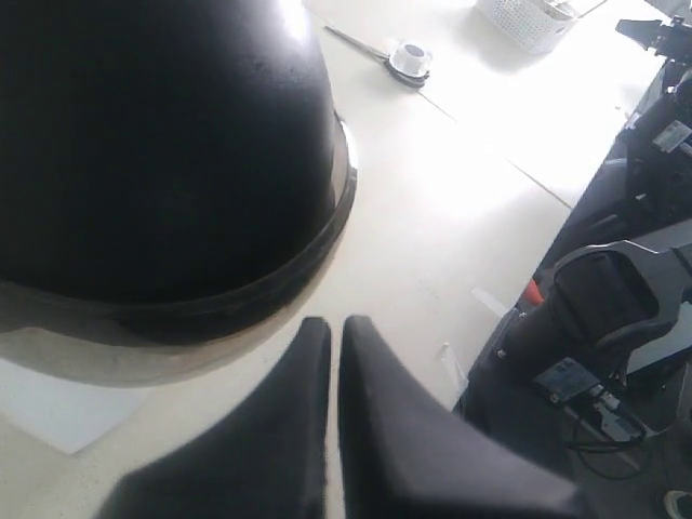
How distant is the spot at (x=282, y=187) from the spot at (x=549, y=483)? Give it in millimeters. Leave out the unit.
181
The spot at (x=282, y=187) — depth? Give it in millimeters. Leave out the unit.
226
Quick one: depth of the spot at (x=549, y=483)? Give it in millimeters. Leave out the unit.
58
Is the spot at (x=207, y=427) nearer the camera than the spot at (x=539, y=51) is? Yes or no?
Yes
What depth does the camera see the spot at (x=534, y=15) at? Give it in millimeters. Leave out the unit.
1163
